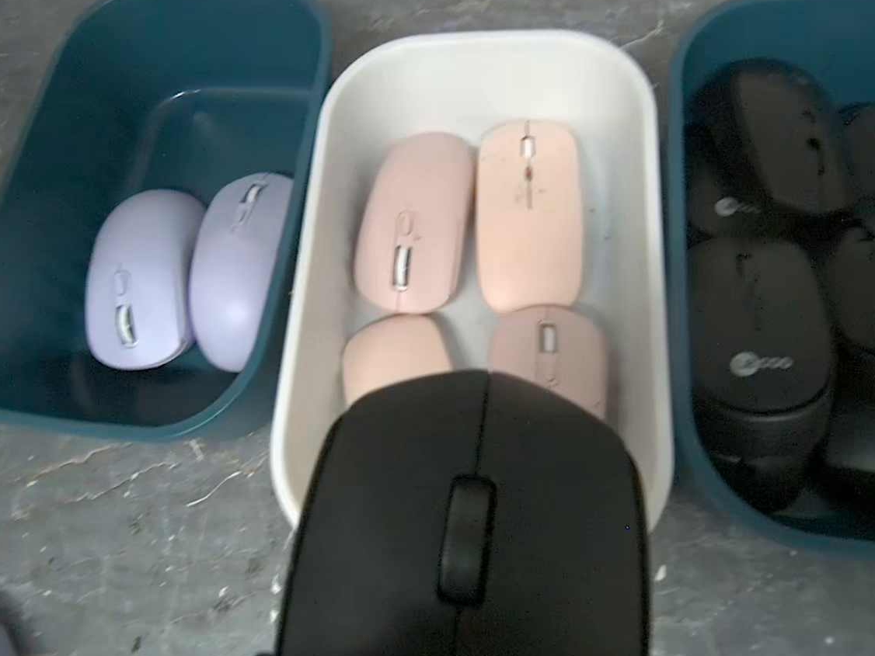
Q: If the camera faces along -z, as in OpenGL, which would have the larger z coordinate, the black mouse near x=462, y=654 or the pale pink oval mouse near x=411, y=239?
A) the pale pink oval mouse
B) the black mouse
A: B) the black mouse
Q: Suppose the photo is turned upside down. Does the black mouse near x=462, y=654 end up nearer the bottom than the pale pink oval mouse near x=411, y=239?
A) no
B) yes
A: A) no
